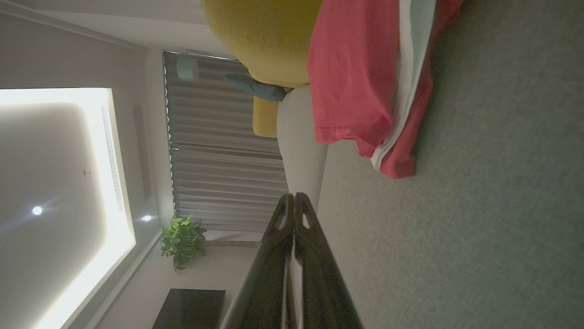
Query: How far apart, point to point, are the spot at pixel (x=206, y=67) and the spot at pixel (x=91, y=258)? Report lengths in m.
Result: 3.04
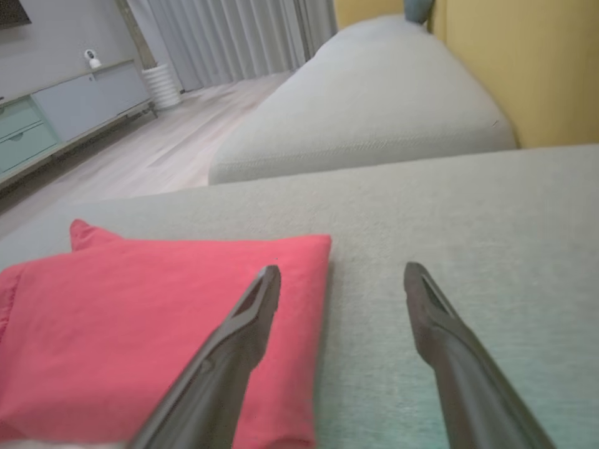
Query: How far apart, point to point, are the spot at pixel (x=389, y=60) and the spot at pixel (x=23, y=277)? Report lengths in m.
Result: 0.89
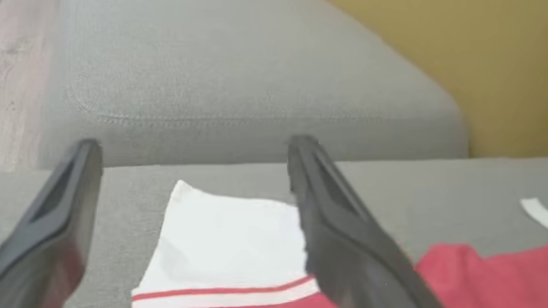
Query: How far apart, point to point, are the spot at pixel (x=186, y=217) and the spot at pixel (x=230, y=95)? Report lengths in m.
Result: 0.26
